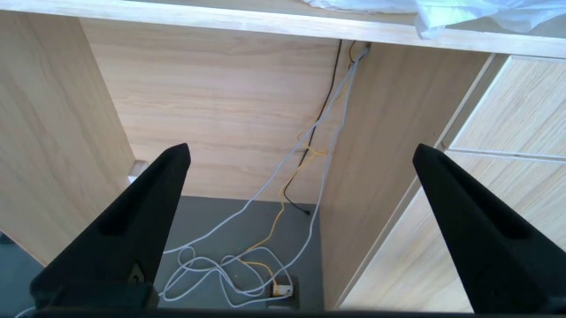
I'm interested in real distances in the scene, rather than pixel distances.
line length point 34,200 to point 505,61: 87.8 centimeters
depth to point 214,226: 116.8 centimeters
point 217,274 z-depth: 105.9 centimeters
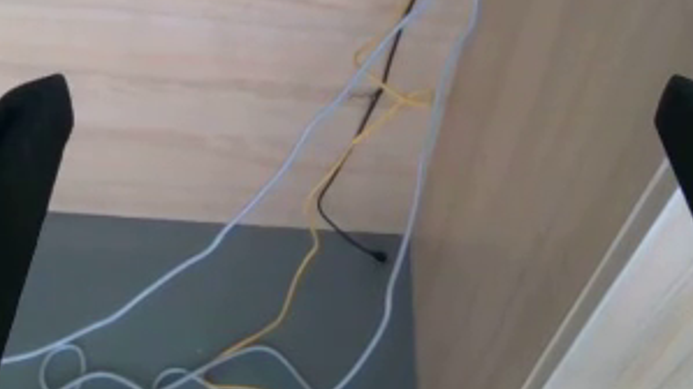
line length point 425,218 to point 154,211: 43.0 centimeters
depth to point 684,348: 57.1 centimeters
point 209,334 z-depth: 114.4 centimeters
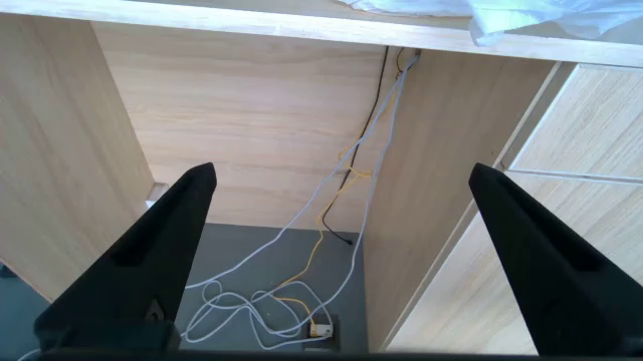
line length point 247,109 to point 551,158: 72.1 centimeters
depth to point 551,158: 35.4 centimeters
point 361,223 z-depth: 120.8 centimeters
